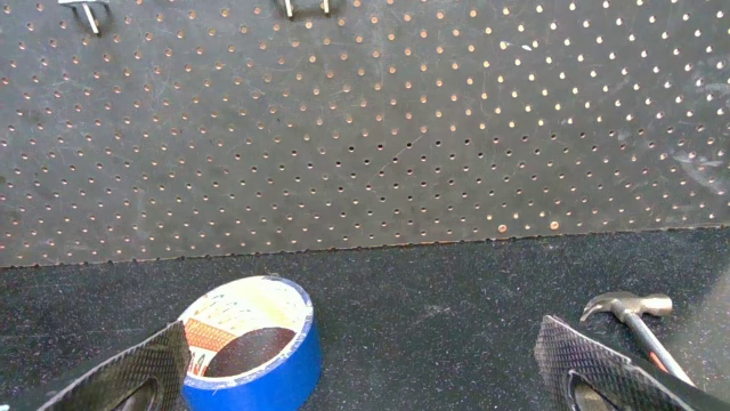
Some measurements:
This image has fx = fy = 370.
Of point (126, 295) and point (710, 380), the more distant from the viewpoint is point (126, 295).
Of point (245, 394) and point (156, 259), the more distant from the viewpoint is point (156, 259).
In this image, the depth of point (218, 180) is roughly 34.7 centimetres.
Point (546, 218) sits 35.9 centimetres from the camera.
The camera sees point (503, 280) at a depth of 32.1 centimetres.
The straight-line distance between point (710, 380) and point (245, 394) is 28.3 centimetres.
